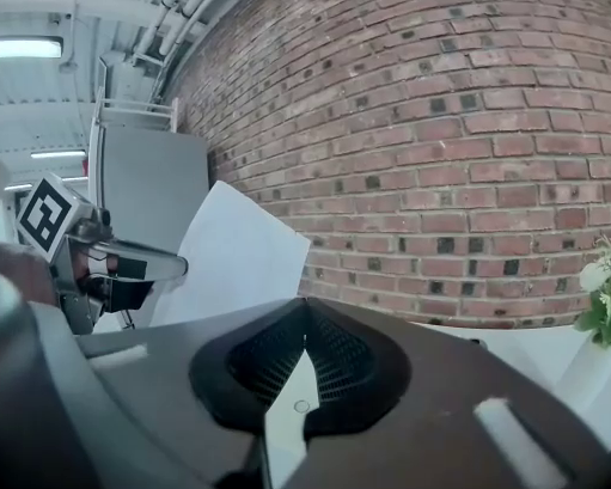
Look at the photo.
> Camera-to-spot at (215, 242) range? Reply in plain English.
Close to 229 millimeters.
> Does the spot at (261, 289) or the spot at (457, 156) sit farther from the camera? Reply in plain English.
Probably the spot at (457, 156).
> What depth does the camera see the sheet at (232, 255) at? Reply in plain English.
Depth: 234 millimeters.
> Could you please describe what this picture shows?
A gripper holds a pointed, pale metallic blade in the foreground, while another gripper with a black-and-white marker holds a white sheet of paper in front of a brick wall.
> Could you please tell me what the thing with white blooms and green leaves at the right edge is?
It is a bunch of white flowers with green leaves.
> Give the 3D distance separating the sheet at (232, 255) and the spot at (437, 293). Reply in plain English.
About 505 millimeters, straight-line.
